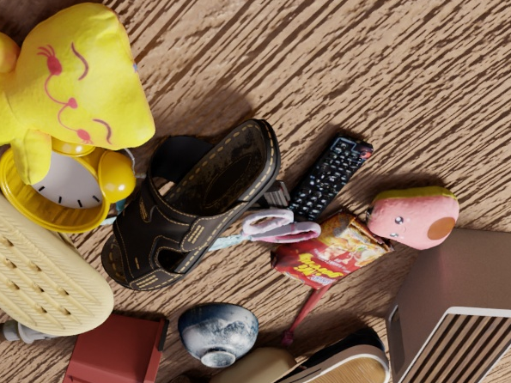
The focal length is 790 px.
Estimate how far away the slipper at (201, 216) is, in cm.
81.0
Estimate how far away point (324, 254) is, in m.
0.944
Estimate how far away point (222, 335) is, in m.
1.074
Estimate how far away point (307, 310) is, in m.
1.086
